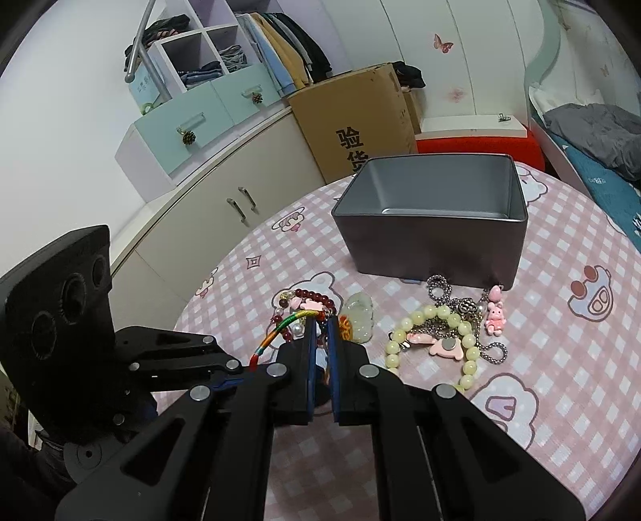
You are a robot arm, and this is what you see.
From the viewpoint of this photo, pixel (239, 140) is 814 mm away.
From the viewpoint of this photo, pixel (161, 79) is 588 mm away.
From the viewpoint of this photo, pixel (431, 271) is 178 mm away.
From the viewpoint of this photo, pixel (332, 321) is 115 mm away.
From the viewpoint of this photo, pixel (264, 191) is 925 mm away.
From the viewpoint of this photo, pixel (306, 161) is 1113 mm away.
